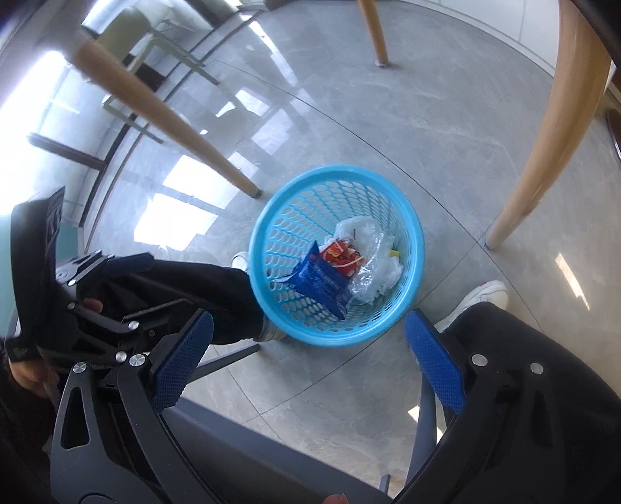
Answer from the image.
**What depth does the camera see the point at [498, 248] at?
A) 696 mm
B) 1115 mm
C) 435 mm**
C

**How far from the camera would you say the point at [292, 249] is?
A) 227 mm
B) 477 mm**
B

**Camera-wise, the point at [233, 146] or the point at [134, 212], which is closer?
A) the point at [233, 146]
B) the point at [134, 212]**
A

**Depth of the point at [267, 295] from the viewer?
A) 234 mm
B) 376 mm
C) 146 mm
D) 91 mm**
B

